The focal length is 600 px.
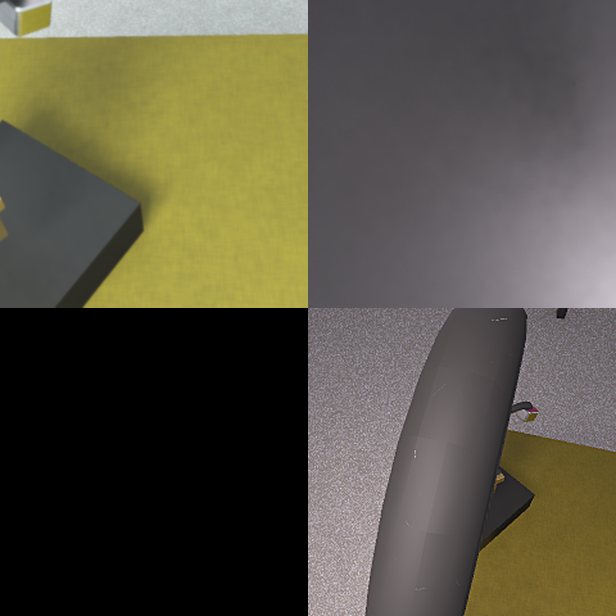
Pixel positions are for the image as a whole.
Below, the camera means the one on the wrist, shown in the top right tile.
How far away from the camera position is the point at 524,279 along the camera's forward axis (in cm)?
20.8

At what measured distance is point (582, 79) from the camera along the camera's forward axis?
0.19 m

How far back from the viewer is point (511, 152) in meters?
0.20

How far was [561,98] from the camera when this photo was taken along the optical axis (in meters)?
0.19

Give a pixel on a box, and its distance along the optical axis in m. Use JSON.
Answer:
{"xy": [508, 174], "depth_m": 0.197}
